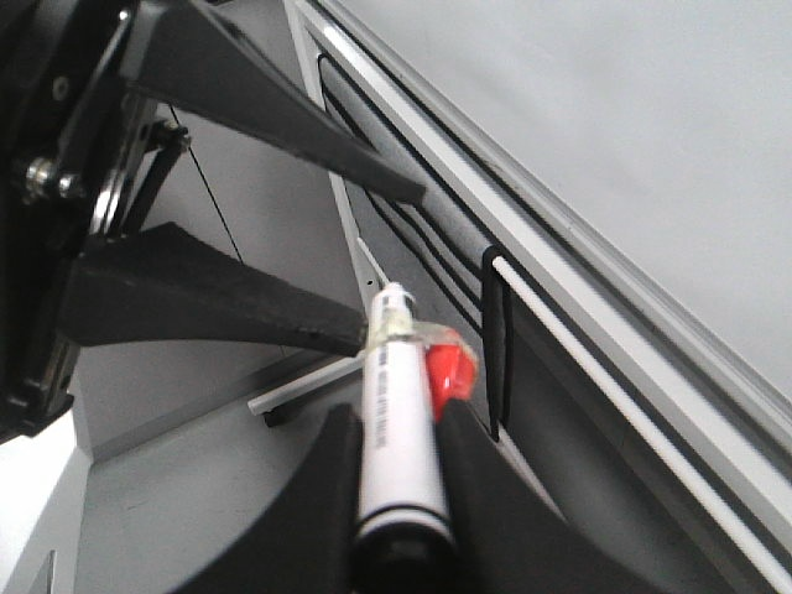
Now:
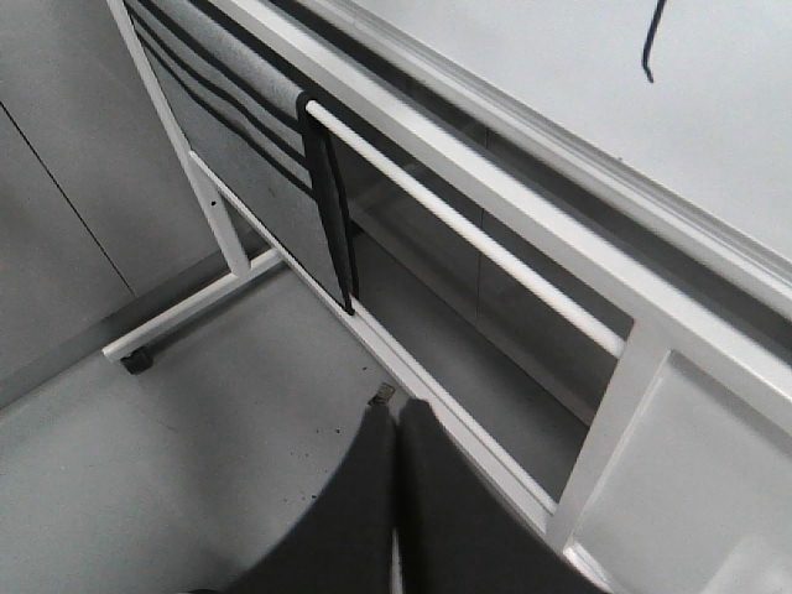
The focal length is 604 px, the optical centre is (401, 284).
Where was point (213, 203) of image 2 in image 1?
[369, 282]
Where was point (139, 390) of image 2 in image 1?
[272, 445]
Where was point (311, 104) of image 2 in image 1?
[498, 260]
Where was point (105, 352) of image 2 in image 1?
[250, 405]
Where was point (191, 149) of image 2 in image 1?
[360, 236]
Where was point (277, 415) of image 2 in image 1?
hidden
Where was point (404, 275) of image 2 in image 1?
[544, 375]
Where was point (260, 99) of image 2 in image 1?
[444, 237]
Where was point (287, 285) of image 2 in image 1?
hidden
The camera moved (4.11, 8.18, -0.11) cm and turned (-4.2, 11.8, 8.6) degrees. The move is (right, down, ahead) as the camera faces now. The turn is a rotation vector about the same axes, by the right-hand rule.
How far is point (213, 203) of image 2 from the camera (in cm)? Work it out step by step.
Match in image 1: (369, 282)
Lens distortion: small
With the camera's turn undone = (369, 282) rotated by (4.2, -11.8, -8.6) degrees = (238, 251)
Parallax in y = 251 − 203 = 48 px
Pixels from centre = 251 − 284 = -33 px
Depth = (focal length × move down − pixels from centre × move ahead) ÷ parallax = (604 × 8.18 − (-33) × (-0.11)) ÷ 48 = (4940.72 − 3.63) ÷ 48 = 4937.09 ÷ 48 = 102.9 cm
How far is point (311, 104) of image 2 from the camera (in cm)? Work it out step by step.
Match in image 1: (498, 260)
Lens distortion: small
With the camera's turn undone = (498, 260) rotated by (4.2, -11.8, -8.6) degrees = (365, 211)
Parallax in y = 211 − 104 = 107 px
Pixels from centre = 211 − 284 = -73 px
Depth = (focal length × move down − pixels from centre × move ahead) ÷ parallax = (604 × 8.18 − (-73) × (-0.11)) ÷ 107 = (4940.72 − 8.03) ÷ 107 = 4932.69 ÷ 107 = 46.1 cm
